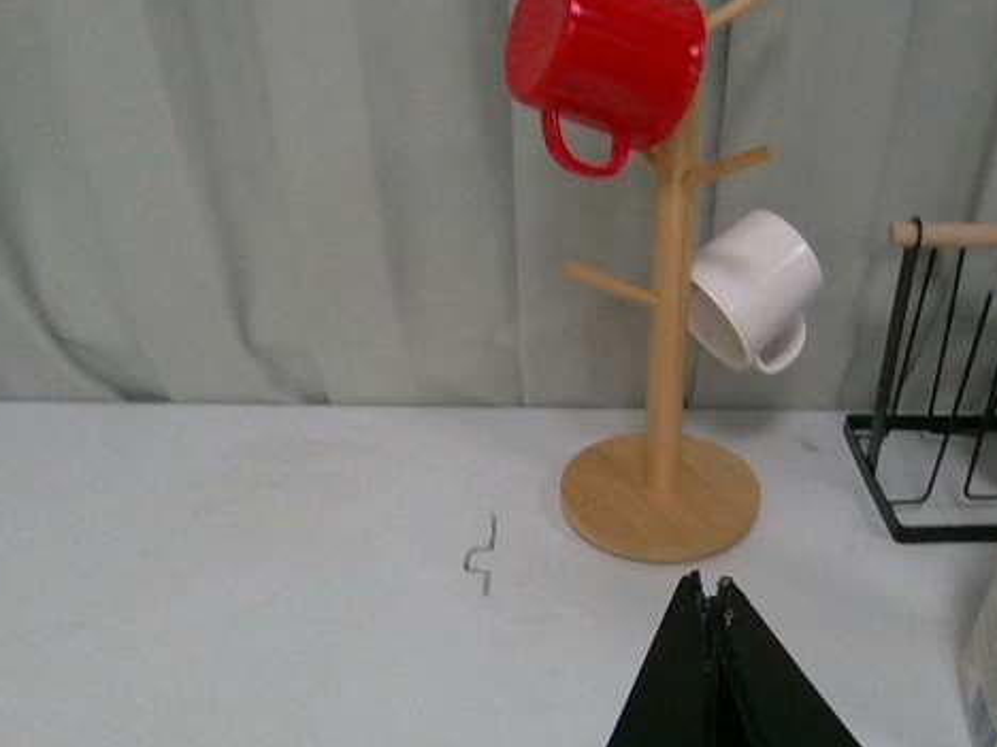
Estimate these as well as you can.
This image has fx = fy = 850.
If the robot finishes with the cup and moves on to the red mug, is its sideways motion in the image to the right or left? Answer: left
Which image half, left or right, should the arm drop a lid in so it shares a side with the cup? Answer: right
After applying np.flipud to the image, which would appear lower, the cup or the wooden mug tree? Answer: the cup
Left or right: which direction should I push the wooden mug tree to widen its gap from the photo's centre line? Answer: right
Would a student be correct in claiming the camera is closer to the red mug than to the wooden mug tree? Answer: yes
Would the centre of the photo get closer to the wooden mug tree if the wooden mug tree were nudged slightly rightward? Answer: no
